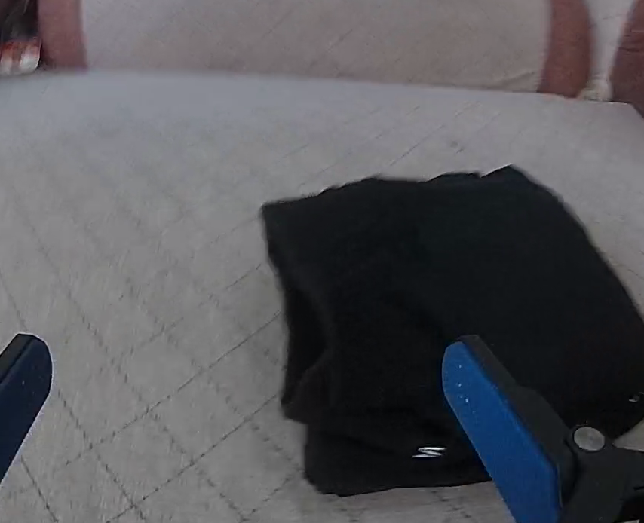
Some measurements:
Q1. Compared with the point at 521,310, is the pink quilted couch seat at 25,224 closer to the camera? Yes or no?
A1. No

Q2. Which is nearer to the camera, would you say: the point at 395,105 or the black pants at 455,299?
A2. That's the black pants at 455,299.

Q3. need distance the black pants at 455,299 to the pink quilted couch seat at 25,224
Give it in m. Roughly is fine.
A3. I get 0.29 m.

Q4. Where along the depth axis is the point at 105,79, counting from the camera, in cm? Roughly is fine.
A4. It's 49 cm away.

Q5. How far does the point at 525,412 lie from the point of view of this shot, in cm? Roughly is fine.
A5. The point at 525,412 sits about 8 cm away.

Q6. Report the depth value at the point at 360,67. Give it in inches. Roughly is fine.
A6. 22 in or so.

